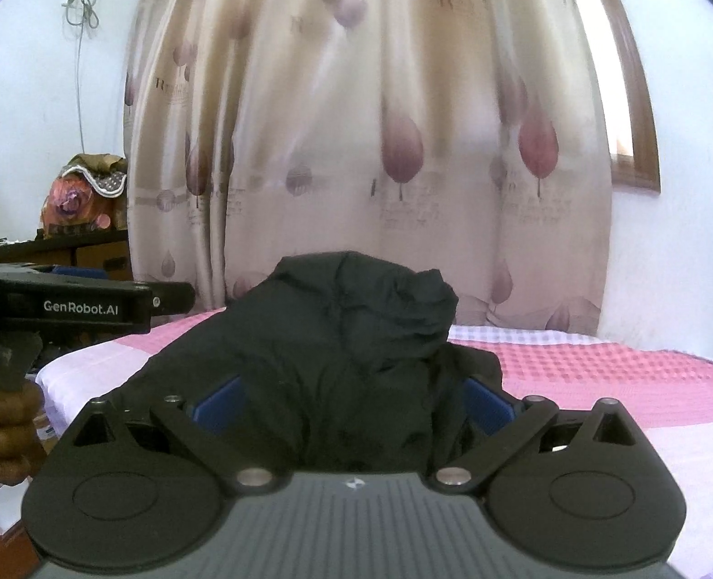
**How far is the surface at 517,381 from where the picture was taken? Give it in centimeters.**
43.3 centimeters

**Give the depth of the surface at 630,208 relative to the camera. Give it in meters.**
0.514 meters

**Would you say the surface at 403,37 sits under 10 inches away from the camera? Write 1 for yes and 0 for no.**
0

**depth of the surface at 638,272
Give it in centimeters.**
53.1 centimeters

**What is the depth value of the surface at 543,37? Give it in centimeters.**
45.1 centimeters

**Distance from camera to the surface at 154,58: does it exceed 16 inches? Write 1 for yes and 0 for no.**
1

